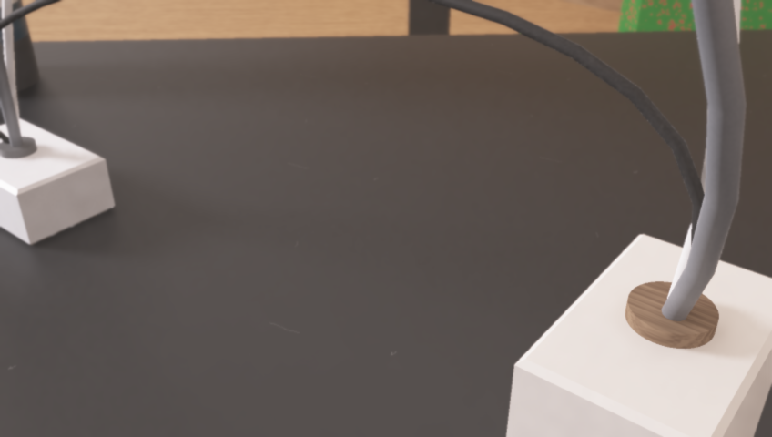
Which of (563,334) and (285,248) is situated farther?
(285,248)

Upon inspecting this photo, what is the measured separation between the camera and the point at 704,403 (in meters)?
0.196

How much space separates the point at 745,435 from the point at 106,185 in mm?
367

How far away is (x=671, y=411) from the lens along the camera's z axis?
7.63 inches

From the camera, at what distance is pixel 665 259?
253mm

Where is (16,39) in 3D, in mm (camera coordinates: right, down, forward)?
(-299, -145, 626)

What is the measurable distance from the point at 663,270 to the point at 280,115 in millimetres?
402

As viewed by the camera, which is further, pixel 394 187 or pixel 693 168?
pixel 394 187

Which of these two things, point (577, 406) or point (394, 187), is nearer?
point (577, 406)

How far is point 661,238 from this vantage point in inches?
17.54

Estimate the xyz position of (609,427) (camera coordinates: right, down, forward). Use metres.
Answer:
(0.058, 0.054, 0.199)

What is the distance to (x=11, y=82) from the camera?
16.99 inches

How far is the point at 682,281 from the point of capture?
0.200 metres

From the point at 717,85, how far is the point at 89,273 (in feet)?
1.154

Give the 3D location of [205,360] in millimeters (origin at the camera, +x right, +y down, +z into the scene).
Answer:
(-83, 65, 354)

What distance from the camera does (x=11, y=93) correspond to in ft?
1.412

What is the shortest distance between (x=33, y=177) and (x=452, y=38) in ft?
1.470

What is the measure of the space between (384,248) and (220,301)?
97mm

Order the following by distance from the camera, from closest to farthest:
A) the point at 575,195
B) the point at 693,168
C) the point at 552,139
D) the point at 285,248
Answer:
the point at 693,168 < the point at 285,248 < the point at 575,195 < the point at 552,139

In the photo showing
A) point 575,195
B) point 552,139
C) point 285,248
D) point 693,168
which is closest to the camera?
point 693,168

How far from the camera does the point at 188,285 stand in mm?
405

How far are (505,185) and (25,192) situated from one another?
0.286 meters

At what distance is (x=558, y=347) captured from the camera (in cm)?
21.5
